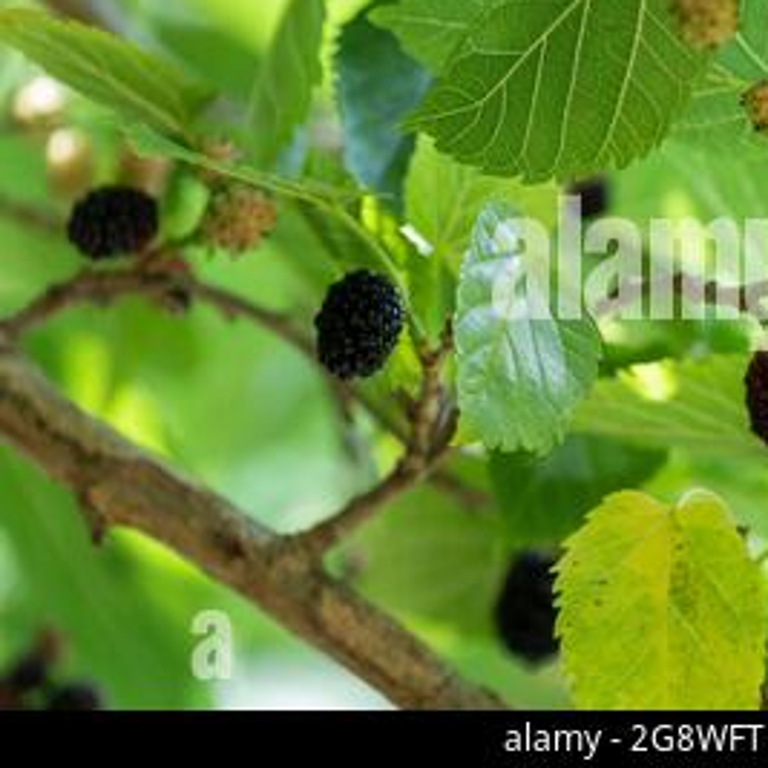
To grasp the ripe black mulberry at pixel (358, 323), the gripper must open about 1.7 centimeters.
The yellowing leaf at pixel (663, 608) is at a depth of 68.6 centimeters.
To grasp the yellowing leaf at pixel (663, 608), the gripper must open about 4.0 centimeters.
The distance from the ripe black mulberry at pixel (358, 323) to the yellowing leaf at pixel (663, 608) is 8.6 centimeters.
